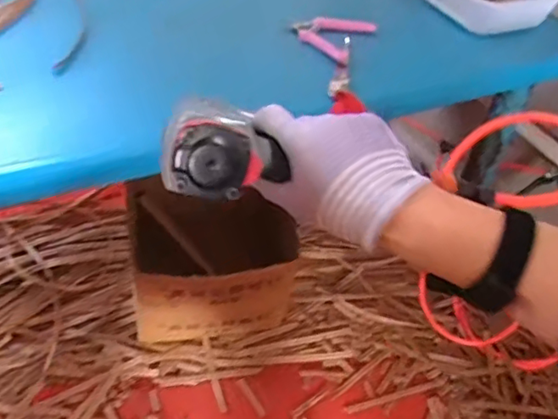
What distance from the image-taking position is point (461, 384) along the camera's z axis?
1.08m

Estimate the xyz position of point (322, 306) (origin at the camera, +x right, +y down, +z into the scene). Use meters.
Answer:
(0.088, 0.195, 1.186)

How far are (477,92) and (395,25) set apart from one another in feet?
0.65

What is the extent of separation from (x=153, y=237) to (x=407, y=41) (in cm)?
60.2

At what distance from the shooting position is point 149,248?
117.9cm

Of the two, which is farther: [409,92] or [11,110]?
[409,92]

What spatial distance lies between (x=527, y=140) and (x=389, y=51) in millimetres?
324

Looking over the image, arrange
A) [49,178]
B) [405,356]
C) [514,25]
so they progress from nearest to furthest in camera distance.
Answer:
1. [49,178]
2. [514,25]
3. [405,356]

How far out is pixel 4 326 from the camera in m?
1.06

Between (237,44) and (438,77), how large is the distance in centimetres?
38.8

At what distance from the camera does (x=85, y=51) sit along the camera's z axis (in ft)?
2.75

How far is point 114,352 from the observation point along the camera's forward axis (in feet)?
3.52

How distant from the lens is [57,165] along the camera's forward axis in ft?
2.42

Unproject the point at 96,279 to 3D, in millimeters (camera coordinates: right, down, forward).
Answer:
(-347, 133, 1121)

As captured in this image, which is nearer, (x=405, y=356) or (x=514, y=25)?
(x=514, y=25)

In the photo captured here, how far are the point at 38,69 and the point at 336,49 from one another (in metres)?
0.43

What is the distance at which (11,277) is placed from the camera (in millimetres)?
1092

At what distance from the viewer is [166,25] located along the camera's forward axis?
0.93 metres

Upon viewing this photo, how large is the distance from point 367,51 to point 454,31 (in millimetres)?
153

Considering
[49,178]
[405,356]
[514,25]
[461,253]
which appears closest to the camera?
[461,253]

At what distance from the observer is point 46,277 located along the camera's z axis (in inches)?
42.64

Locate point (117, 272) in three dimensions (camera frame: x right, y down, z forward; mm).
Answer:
(-312, 122, 1140)

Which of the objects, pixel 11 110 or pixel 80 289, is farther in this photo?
pixel 80 289
